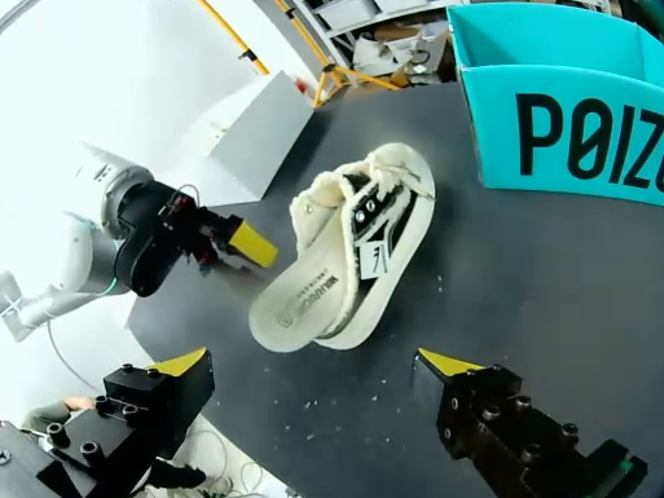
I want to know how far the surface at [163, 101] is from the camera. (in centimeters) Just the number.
127.4
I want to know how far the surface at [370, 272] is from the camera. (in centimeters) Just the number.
25.1
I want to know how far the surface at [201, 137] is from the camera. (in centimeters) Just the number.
73.2
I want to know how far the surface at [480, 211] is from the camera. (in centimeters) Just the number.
27.7
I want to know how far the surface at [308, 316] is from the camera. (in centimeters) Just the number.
24.7
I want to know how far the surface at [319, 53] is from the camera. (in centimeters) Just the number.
172.3
